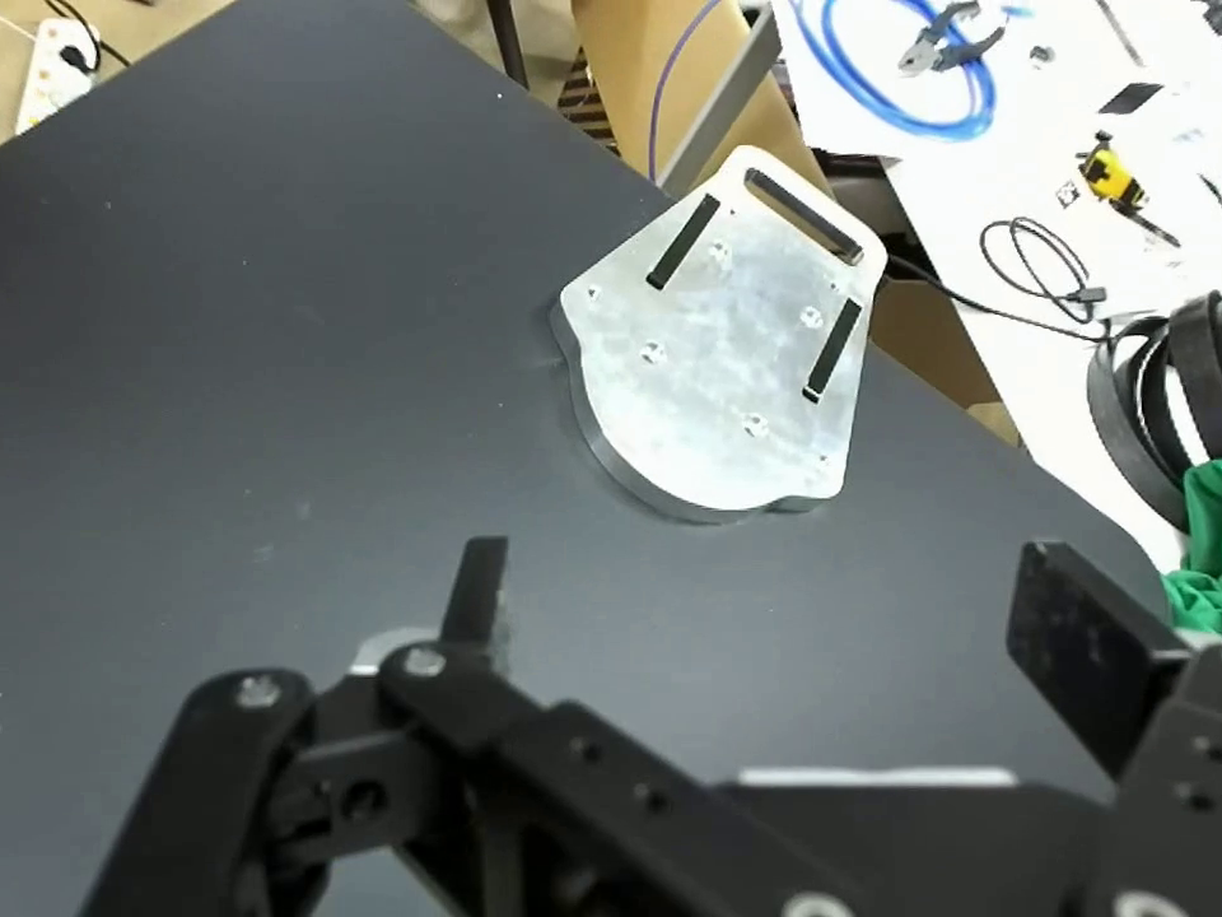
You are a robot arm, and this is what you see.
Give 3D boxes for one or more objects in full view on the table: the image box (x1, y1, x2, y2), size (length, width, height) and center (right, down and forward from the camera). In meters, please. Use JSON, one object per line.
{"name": "silver metal plate", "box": [551, 146, 886, 522], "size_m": [0.270, 0.180, 0.027], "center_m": [0.068, -0.077, 0.558]}

